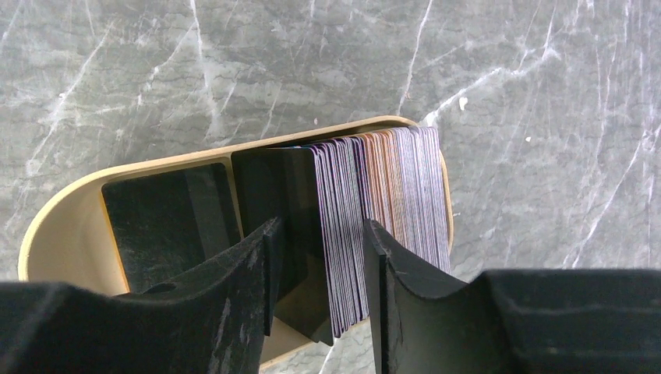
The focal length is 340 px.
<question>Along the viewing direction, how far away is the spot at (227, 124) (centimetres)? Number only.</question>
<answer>18.1</answer>
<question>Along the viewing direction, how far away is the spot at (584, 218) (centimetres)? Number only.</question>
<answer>32.0</answer>
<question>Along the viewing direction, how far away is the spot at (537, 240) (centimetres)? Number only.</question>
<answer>29.3</answer>
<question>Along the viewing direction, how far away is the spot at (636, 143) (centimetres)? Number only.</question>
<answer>34.7</answer>
